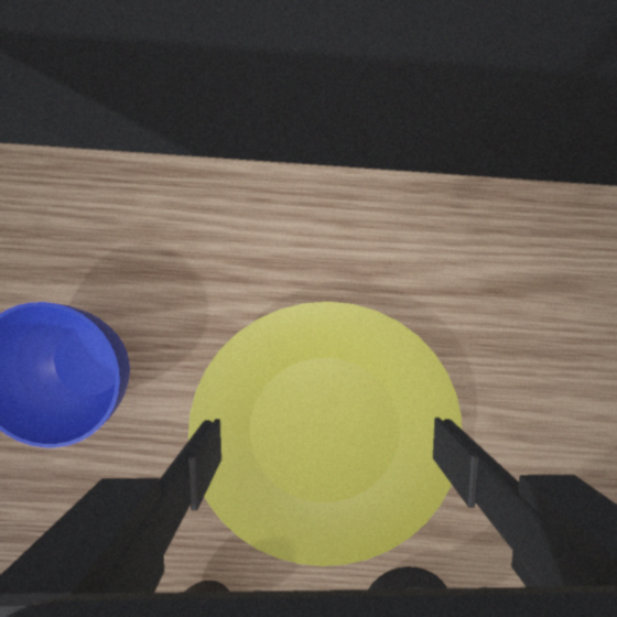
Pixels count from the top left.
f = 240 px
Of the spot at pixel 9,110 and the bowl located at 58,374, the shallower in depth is the bowl located at 58,374.
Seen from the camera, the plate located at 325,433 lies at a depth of 8.9 inches.
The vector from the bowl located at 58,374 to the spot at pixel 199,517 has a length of 7.4 inches.
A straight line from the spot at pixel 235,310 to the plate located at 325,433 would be 5.6 inches long.
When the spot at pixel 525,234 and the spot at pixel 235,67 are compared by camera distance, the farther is the spot at pixel 235,67.
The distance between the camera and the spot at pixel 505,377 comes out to 9.0 inches.
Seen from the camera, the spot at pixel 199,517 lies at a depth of 9.3 inches.
